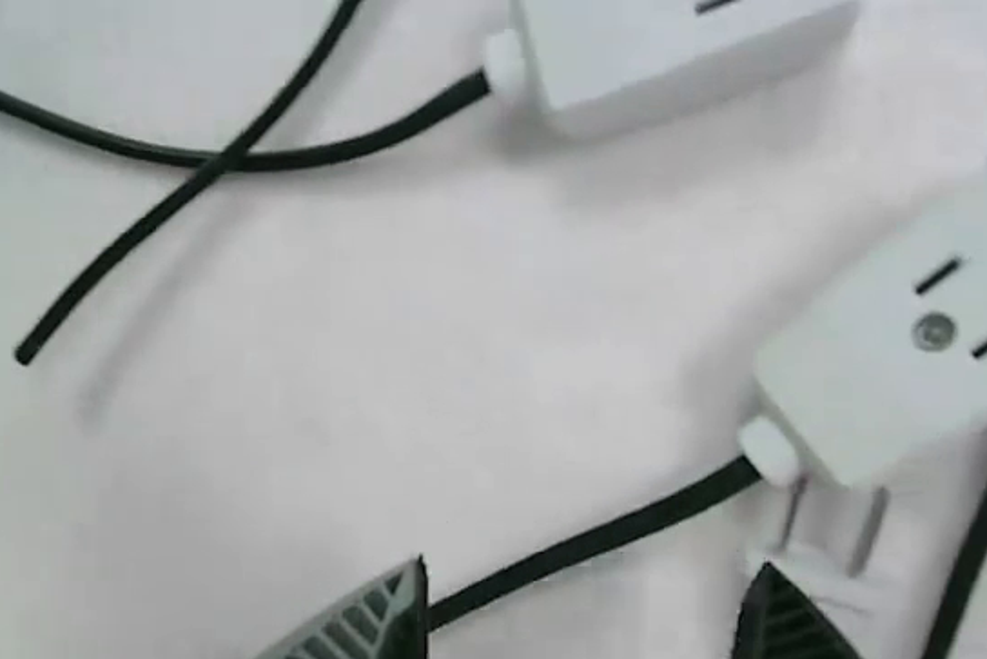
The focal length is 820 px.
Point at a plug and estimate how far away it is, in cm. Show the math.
Pixel: (617, 64)
Edge pixels: (485, 68), (801, 68)
Size in pixels = 801 - 485 = 316 px
Physical size ≈ 4.5 cm
Depth = focal length * physical size / size in pixels = 820 * 4.5 / 316 = 11.7 cm
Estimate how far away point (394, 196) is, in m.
0.129
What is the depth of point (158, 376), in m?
0.143
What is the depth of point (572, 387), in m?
0.131
